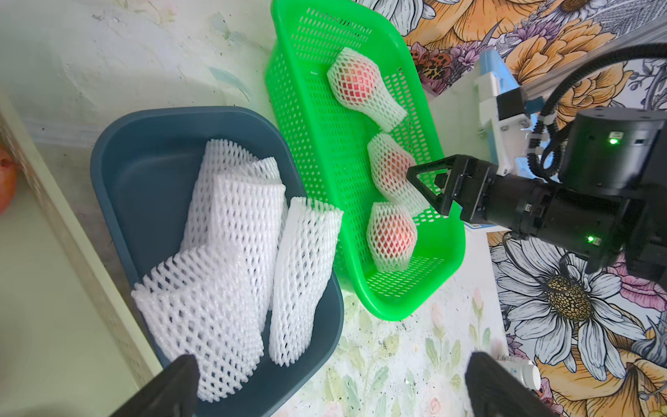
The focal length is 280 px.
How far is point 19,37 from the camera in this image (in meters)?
0.230

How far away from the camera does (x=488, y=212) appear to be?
30.8 cm

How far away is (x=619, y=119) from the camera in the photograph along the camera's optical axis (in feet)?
0.707

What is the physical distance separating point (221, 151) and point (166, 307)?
0.153 meters

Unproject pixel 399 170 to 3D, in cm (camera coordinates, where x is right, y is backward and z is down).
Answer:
(9.9, -41.9, -5.4)

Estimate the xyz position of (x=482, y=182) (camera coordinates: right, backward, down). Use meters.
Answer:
(0.160, -0.297, -0.026)

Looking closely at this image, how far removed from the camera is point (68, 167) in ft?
0.754

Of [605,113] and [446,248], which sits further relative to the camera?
[446,248]

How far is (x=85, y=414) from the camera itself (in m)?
0.201

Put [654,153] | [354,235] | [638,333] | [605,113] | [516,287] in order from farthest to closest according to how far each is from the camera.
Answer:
1. [516,287]
2. [638,333]
3. [354,235]
4. [605,113]
5. [654,153]

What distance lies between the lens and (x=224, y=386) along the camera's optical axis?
20.3 cm

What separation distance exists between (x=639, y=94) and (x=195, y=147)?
0.895 metres

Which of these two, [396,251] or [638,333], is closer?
[396,251]

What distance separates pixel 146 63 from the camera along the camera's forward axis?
288 mm

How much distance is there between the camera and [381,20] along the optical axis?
42.6cm

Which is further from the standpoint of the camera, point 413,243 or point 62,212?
point 413,243

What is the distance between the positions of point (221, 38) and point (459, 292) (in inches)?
23.37

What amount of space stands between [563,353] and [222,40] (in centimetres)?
92.5

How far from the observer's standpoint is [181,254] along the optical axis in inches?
7.66

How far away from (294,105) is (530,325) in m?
0.794

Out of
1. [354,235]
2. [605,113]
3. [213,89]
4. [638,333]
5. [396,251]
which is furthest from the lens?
[638,333]

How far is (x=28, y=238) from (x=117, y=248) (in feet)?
0.267

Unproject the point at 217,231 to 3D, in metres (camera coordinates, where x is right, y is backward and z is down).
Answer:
(-0.091, -0.220, 0.017)
